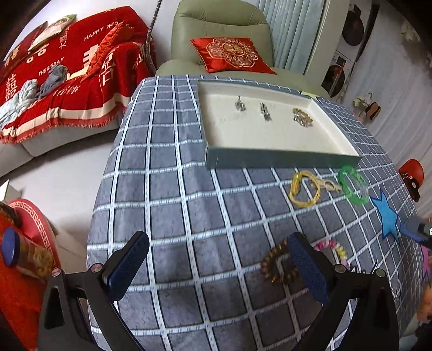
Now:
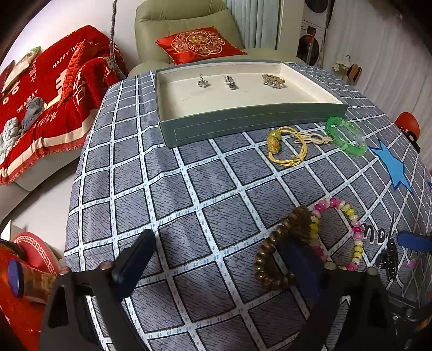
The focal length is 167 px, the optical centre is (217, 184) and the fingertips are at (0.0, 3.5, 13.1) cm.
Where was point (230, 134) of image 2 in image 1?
[260, 167]
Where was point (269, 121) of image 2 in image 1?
[293, 162]
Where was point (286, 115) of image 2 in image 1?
[310, 160]
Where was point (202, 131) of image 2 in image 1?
[239, 162]
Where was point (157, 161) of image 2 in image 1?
[195, 178]
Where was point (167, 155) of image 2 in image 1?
[205, 175]
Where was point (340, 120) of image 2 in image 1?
[351, 168]
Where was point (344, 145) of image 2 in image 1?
[349, 194]
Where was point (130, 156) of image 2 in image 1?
[167, 165]
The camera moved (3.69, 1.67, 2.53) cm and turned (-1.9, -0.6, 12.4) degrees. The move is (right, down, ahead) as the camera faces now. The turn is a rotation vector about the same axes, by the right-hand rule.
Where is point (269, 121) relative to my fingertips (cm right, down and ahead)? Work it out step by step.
Match in image 1: (293, 162)
Lens distortion: too large to triangulate
Depth: about 17.9 cm
Right of the camera: about 6.0 cm
Down from the camera: about -7.4 cm
From the fingertips = (right, down, depth) - fingertips = (6.0, -7.4, 17.9) - (0.0, 3.5, 13.1) = (6.0, -10.9, 4.8) cm
Is that point where the fingertips would close? no
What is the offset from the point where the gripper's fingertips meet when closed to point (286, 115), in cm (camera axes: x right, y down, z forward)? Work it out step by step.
Match in image 1: (310, 160)
Lens distortion: too large to triangulate
Depth: about 17.8 cm
Right of the camera: about 8.2 cm
Down from the camera: about -8.4 cm
From the fingertips = (right, down, depth) - fingertips = (8.2, -8.4, 17.8) - (0.0, 3.5, 13.1) = (8.2, -11.9, 4.7) cm
Is that point where the fingertips would close? no
